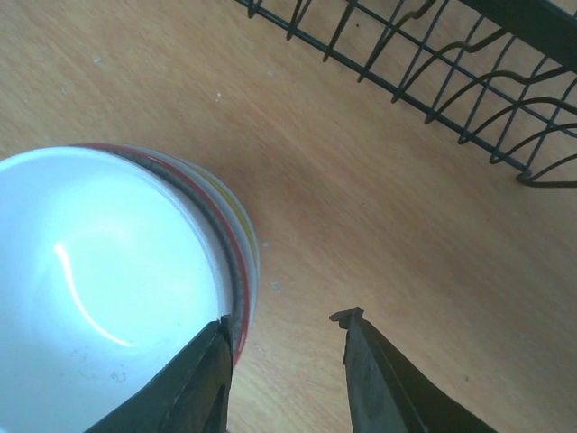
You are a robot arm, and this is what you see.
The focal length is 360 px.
Which is the more distant of the spot at (554, 48) and the spot at (276, 121)?
=> The spot at (276, 121)
I need to know: is the spot at (13, 312) over 0.29 m from the camera? True or false?
=> False
Depth of the spot at (265, 391) from the viewer in metres?
=> ~0.245 m
Checking: how far is the spot at (311, 81) from my camera right now in metres?
=> ~0.246 m
